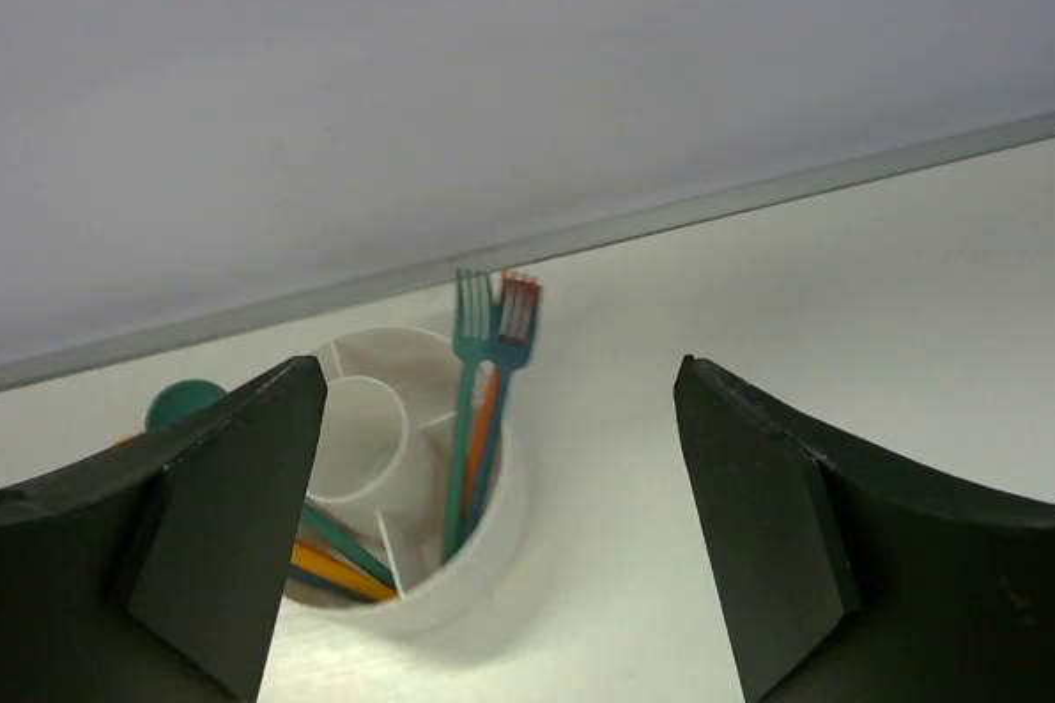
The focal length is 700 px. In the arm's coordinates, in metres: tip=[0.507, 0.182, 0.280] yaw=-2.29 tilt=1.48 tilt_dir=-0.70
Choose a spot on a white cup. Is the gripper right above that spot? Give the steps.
White cup: at (475, 563)
Where the gripper would land: (605, 616)
Gap right in the image ≈ -0.054 m
Gap up in the image ≈ 0.011 m
Image right, in the arm's axes = (cos(yaw), sin(yaw)) = (cos(-2.29), sin(-2.29)) = (-0.659, -0.752)
Image up, in the arm's axes = (-sin(yaw), cos(yaw)) = (0.752, -0.659)
Move = gap right × image right + gap up × image up = -0.054 × (-0.659, -0.752) + 0.011 × (0.752, -0.659) = (0.044, 0.033) m
New position = tip + move = (0.507, 0.182) + (0.044, 0.033) = (0.551, 0.215) m
Length of the move = √(0.044² + 0.033²) = 0.055 m
Lined up (within 0.02 m)? 0.055 ≥ 0.02, so no
